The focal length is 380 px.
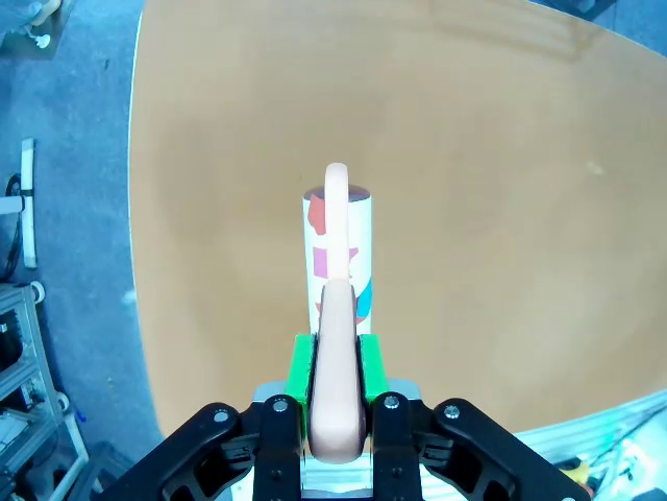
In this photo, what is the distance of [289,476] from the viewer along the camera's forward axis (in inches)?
3.09

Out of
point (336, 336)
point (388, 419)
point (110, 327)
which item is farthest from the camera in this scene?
point (110, 327)

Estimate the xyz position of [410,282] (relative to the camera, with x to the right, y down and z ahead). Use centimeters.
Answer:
(8.6, 2.9, 41.5)

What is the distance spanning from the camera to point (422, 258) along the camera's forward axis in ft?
1.352

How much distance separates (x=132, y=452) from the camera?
1.287 metres

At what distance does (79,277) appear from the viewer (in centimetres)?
115.6

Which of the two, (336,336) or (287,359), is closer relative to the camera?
(336,336)

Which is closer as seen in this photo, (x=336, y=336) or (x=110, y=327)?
(x=336, y=336)

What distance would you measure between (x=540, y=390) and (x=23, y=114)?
5.770ft

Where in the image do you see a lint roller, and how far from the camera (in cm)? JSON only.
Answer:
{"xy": [336, 256], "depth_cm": 16.6}

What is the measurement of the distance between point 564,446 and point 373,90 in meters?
0.713

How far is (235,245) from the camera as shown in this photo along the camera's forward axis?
1.298ft

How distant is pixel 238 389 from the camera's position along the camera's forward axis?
418mm

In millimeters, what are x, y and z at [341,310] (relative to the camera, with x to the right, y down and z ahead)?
(3, 22, 155)

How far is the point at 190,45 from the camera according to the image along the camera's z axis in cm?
35.5

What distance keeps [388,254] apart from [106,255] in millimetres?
1127

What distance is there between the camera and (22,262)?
3.678 feet

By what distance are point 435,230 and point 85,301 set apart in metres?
1.284
